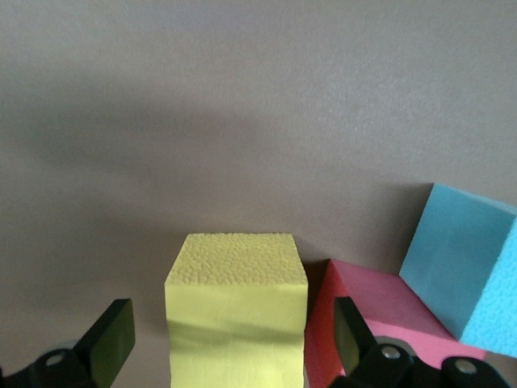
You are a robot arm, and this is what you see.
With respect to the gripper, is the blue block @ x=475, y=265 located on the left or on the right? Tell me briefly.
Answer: From the hand's current position, the blue block @ x=475, y=265 is to the right.
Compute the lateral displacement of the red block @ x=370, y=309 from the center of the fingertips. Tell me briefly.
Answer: The lateral offset of the red block @ x=370, y=309 from the gripper fingertips is 61 mm right.
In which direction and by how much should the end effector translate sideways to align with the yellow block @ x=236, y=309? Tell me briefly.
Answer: Laterally, the yellow block @ x=236, y=309 lies away from the gripper tips by 3 mm right.
